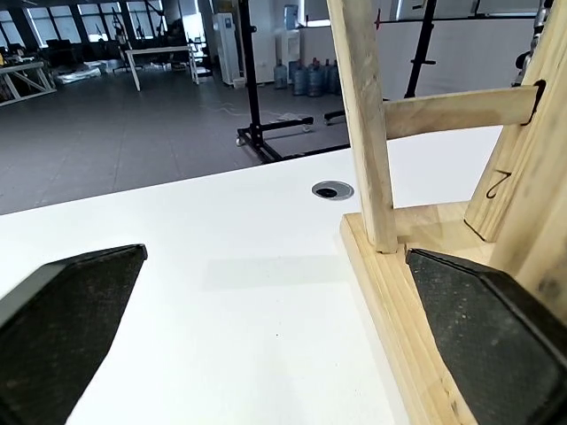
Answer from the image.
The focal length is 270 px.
What is the distance between the camera and the surface at 492,186?
Options: 0.170 m | 0.241 m
=> 0.241 m
Give the depth of the seat board at 390,292 relative to the camera.
Options: 0.539 m | 0.125 m | 0.203 m | 0.331 m
=> 0.203 m
How far off is the surface at 245,320 from whoever took this picture?
Options: 0.215 m | 0.036 m | 0.065 m | 0.118 m
=> 0.215 m
If you stretched a string from the surface at 245,320 straight to the seat board at 390,292, how long would it be?
Options: 0.069 m | 0.189 m | 0.114 m | 0.042 m
=> 0.114 m
Measure the surface at 22,332 to the surface at 492,186, straight line.
Options: 0.213 m | 0.309 m | 0.652 m | 0.449 m
=> 0.309 m
